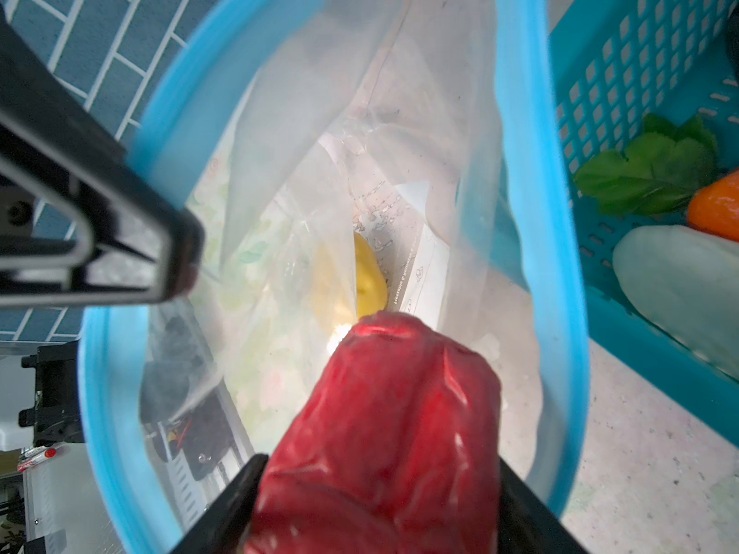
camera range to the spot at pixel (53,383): 26.7 cm
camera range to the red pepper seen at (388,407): 7.0 cm
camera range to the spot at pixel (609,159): 17.7 cm
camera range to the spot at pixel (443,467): 6.6 cm
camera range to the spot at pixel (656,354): 10.7 cm
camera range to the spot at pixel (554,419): 9.3 cm
